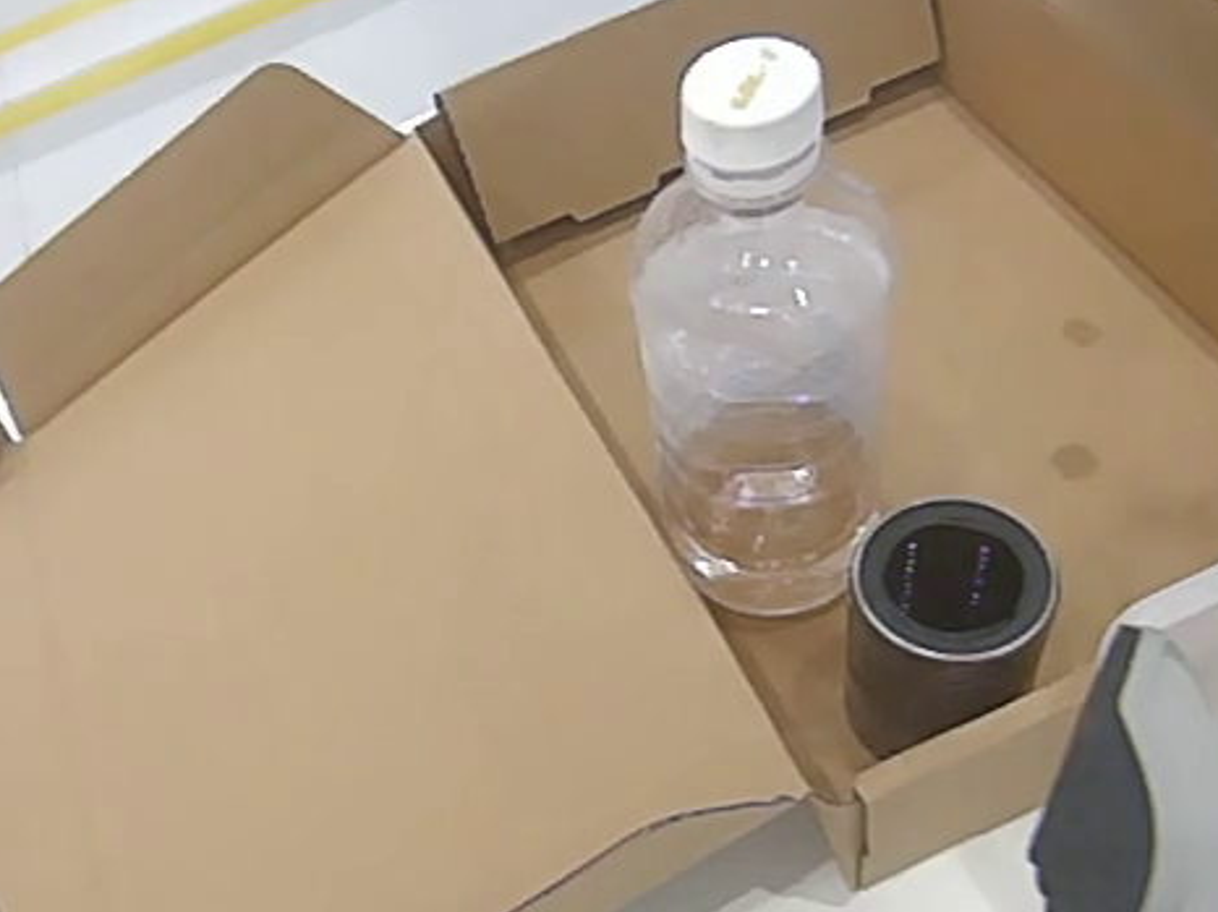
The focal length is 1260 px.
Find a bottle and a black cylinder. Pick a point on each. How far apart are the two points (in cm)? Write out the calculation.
Bottle: at (761, 252), depth ≈ 29.3 cm
Black cylinder: at (947, 586), depth ≈ 33.8 cm
Gap in the image plane ≈ 9.9 cm
Depth gap = 33.8 − 29.3 = 4.5 cm
Distance = √(gap in the image plane² + depth gap²) = √(9.9² + 4.5²) = 10.9 cm
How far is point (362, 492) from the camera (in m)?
0.409
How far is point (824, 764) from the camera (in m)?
0.369
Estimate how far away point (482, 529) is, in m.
0.379
